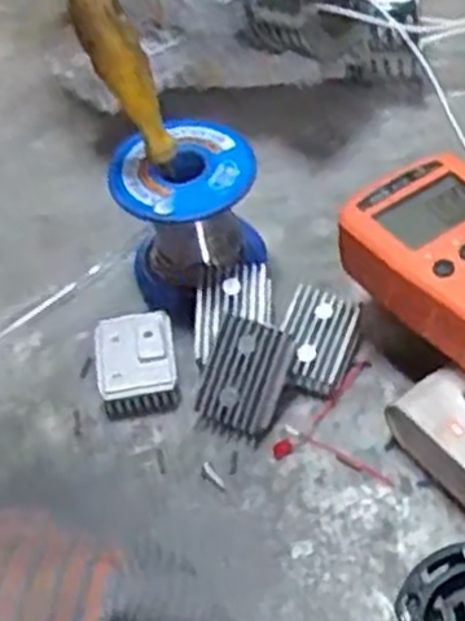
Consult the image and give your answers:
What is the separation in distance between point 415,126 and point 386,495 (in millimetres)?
238

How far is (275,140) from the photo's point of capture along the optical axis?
0.515m

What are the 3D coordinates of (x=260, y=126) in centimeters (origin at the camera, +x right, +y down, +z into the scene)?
(1.7, -10.0, 51.9)

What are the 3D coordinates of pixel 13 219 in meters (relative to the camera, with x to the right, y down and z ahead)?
(-0.111, -0.045, 0.494)

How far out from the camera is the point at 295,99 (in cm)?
52.7

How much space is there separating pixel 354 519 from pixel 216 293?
0.121 meters

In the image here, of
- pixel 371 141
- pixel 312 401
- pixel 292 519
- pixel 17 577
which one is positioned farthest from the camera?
pixel 371 141

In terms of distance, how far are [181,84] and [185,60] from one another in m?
0.016

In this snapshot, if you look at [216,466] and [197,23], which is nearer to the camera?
[216,466]

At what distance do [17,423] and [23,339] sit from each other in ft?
0.149

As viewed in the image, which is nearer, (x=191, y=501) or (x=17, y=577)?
(x=17, y=577)

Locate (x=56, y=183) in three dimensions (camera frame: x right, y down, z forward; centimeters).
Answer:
(-9.3, -6.6, 51.2)

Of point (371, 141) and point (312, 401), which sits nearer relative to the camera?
point (312, 401)

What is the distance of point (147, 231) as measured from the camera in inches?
18.53

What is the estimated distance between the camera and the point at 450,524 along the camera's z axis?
35.0 cm

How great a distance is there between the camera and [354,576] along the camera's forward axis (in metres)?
0.342

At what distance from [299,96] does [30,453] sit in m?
0.252

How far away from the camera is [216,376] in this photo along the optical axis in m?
0.391

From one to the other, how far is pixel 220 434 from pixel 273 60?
8.76 inches

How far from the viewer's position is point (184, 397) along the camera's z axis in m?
0.403

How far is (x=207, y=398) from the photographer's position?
0.392 meters

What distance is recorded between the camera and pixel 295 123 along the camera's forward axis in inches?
20.44

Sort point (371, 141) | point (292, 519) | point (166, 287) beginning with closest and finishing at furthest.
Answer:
point (292, 519), point (166, 287), point (371, 141)
